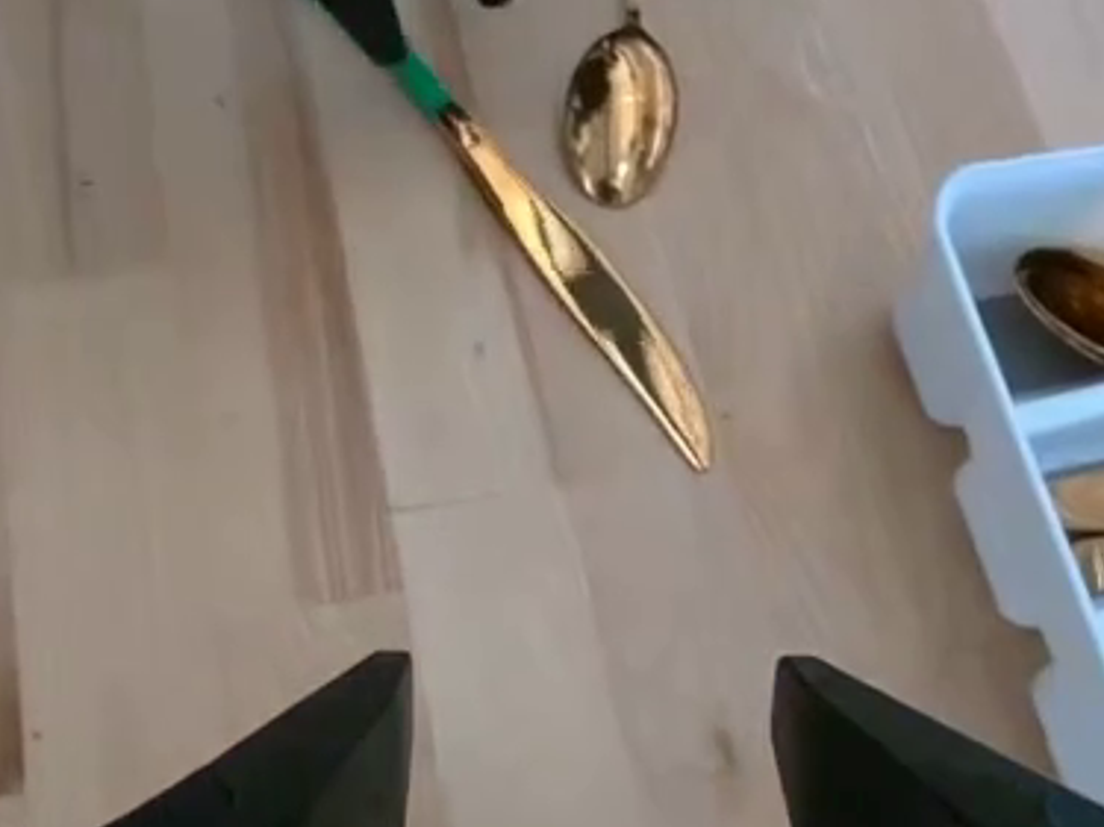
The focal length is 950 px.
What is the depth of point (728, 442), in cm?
26.7
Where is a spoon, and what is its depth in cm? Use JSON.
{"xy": [625, 92], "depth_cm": 28.9}
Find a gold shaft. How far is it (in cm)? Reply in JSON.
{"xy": [572, 266], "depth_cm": 27.6}
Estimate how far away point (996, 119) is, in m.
0.315
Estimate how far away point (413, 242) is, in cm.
27.3
